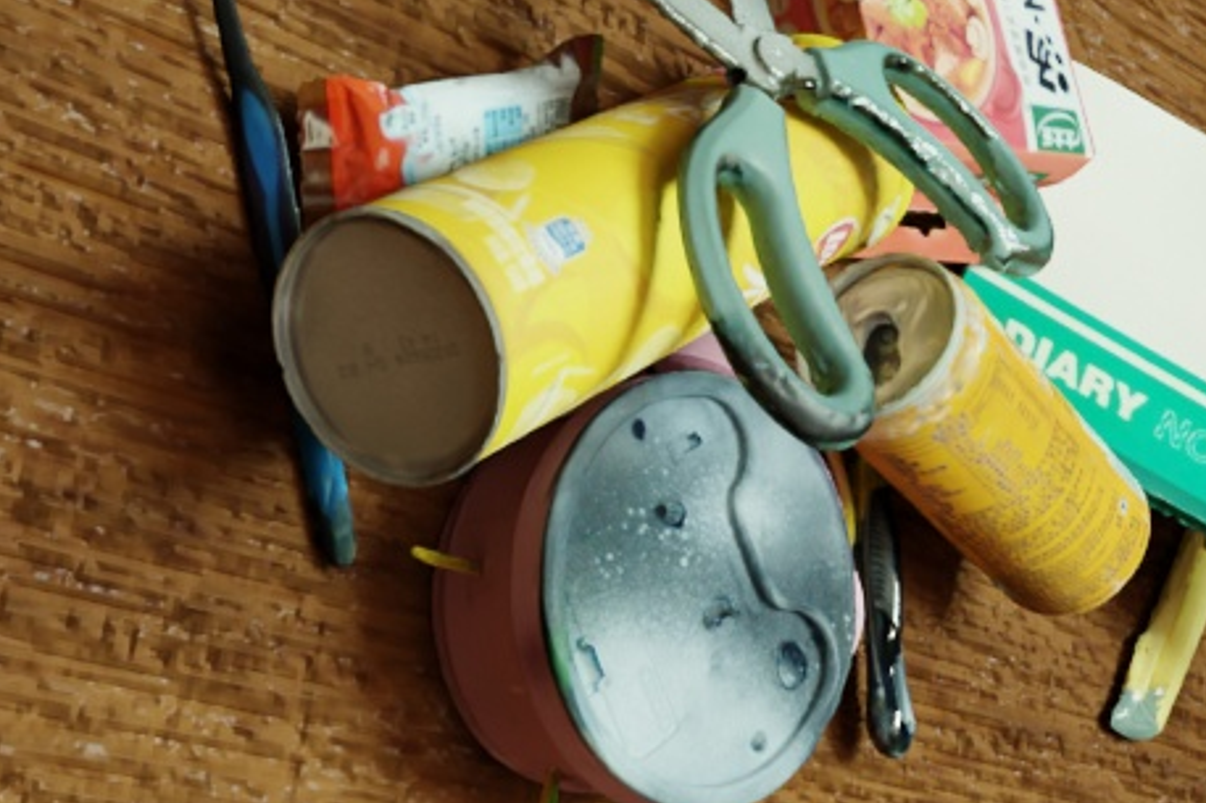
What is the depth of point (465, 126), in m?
0.653
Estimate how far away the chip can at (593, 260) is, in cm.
65.9
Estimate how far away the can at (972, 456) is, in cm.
75.4
